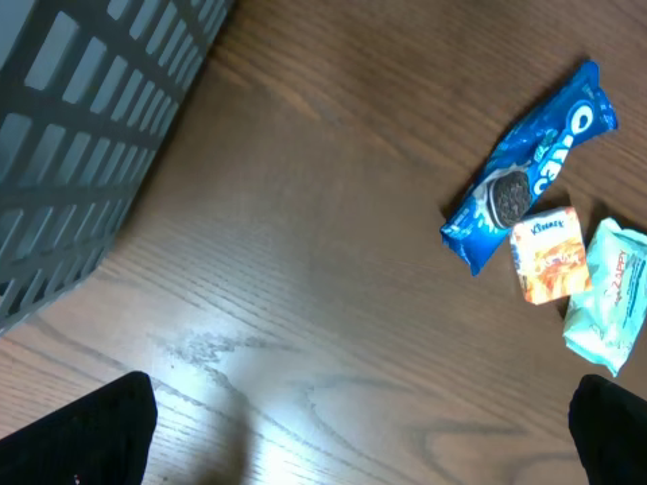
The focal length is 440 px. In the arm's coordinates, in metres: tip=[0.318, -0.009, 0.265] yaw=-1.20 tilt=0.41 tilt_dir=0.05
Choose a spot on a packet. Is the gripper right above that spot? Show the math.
Packet: pixel (574, 116)
Going straight down, the gripper lands at: (314, 262)
Gap right in the picture ≈ 0.199 m
Gap up in the picture ≈ 0.118 m
Picture right, in the arm's axes = (cos(yaw), sin(yaw)) = (cos(-1.20), sin(-1.20)) = (0.362, -0.932)
Picture up, in the arm's axes = (-sin(yaw), cos(yaw)) = (0.932, 0.362)
Move = gap right × picture right + gap up × picture up = 0.199 × (0.362, -0.932) + 0.118 × (0.932, 0.362) = (0.182, -0.143) m
New position = tip + move = (0.318, -0.009) + (0.182, -0.143) = (0.500, -0.152) m
Distance to move = √(0.182² + (-0.143)²) = 0.231 m
Lined up (within 0.02 m)? 0.231 ≥ 0.02, so no
